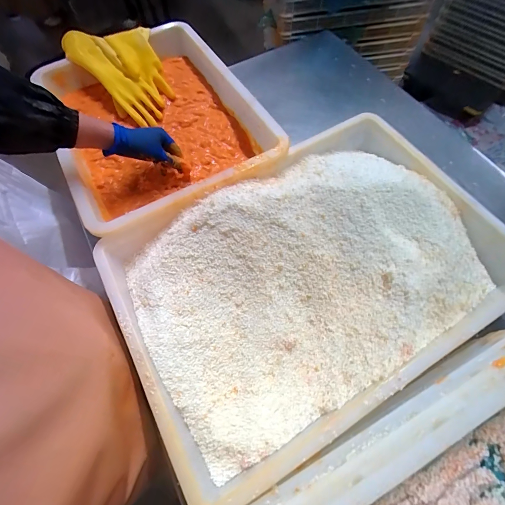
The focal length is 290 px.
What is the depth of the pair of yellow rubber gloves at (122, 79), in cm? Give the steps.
Edges: (70, 30), (157, 125)
True span ~ 29.7 cm
Span in pixels = sqrt((157 - 70)**2 + (125 - 30)**2) = 129 px
Depth = focal length * true span / span in pixels = 290 * 29.7 / 129 = 66.8 cm
